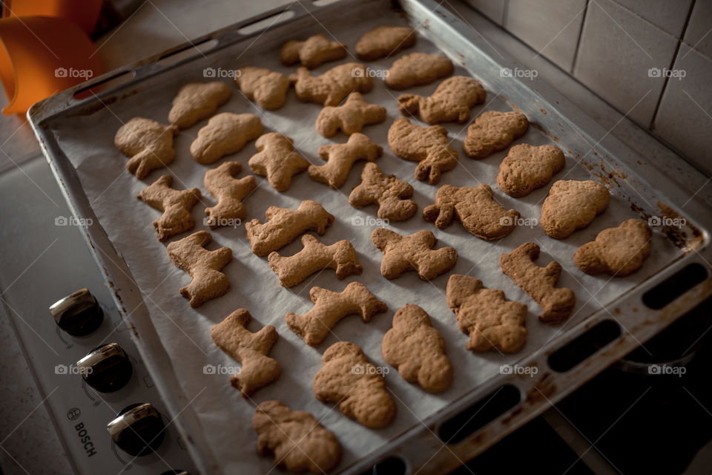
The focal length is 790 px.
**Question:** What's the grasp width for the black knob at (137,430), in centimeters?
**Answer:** 3.9 cm

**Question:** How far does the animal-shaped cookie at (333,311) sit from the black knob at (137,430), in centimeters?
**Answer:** 16.7 cm

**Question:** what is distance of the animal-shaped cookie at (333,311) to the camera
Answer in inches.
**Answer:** 24.0 in

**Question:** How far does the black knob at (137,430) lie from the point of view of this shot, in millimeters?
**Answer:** 532 mm

